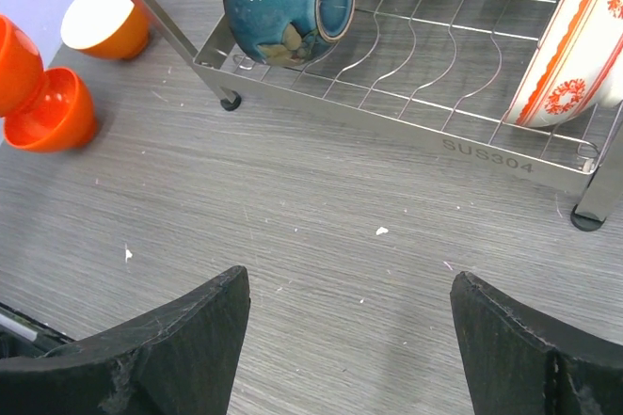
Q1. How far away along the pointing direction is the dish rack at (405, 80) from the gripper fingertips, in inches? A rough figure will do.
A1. 11 inches

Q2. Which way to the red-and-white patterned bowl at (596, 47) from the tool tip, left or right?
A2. right

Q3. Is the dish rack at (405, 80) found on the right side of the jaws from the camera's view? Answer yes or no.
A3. yes

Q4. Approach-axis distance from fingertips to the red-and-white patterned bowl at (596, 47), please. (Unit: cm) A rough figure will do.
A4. 14 centimeters

